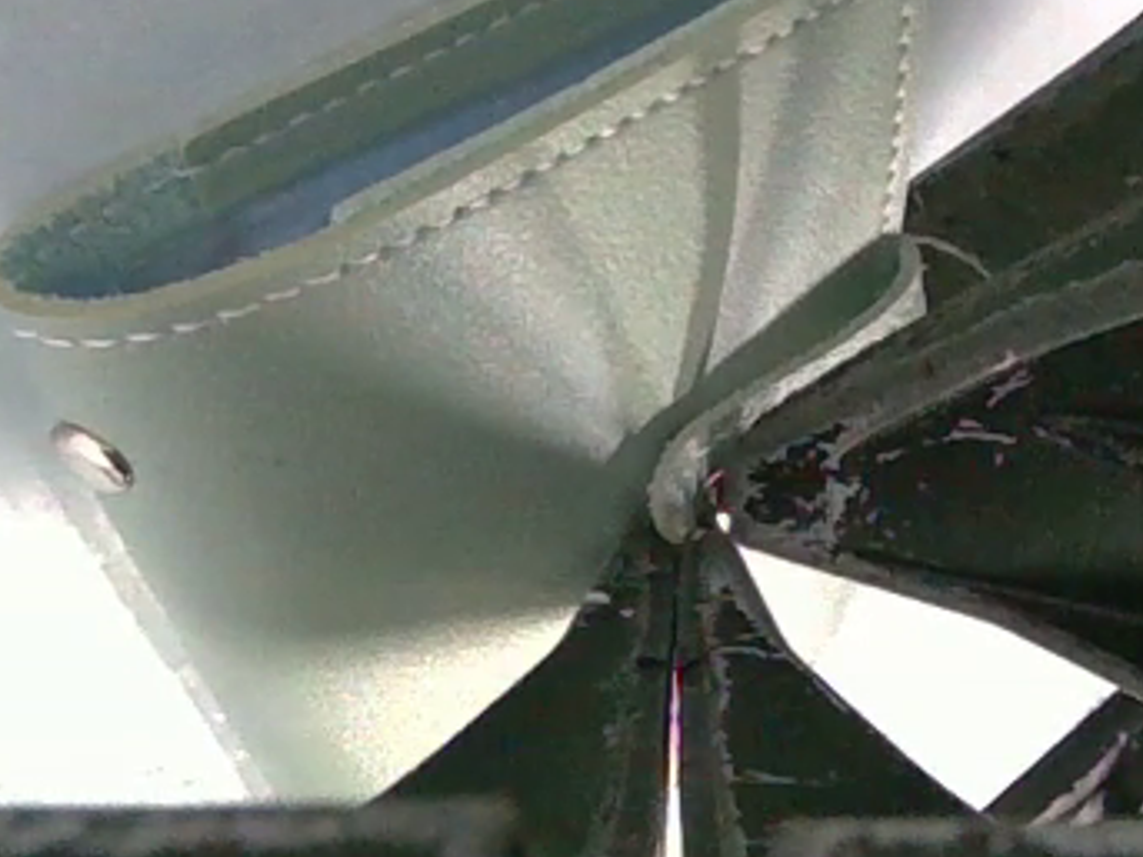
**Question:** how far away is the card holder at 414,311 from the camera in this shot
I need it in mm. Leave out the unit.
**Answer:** 111

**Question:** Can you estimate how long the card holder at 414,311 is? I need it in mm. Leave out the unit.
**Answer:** 80

